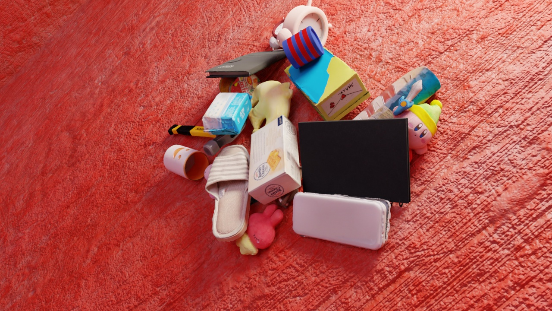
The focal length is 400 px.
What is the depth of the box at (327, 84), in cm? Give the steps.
Endpoints: (291, 65), (337, 120)
True size ≈ 17.5 cm
Size in the image = √((337 − 291)² + (120 − 65)²) = 72 px
Distance from the camera = focal length × true size / size in the image = 400 × 17.5 / 72 = 97.2 cm
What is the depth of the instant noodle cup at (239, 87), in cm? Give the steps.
Endpoints: (220, 78), (257, 85)
True size ≈ 10.9 cm
Size in the image = √((257 − 220)² + (85 − 78)²) = 38 px
Distance from the camera = focal length × true size / size in the image = 400 × 10.9 / 38 = 114.7 cm
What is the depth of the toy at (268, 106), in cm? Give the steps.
Endpoints: (289, 82), (253, 132)
True size ≈ 16.3 cm
Size in the image = √((289 − 253)² + (132 − 82)²) = 62 px
Distance from the camera = focal length × true size / size in the image = 400 × 16.3 / 62 = 105.2 cm
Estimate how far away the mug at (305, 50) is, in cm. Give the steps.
Endpoints: (286, 56), (319, 38)
True size ≈ 9.2 cm
Size in the image = √((319 − 286)² + (56 − 38)²) = 38 px
Distance from the camera = focal length × true size / size in the image = 400 × 9.2 / 38 = 96.8 cm
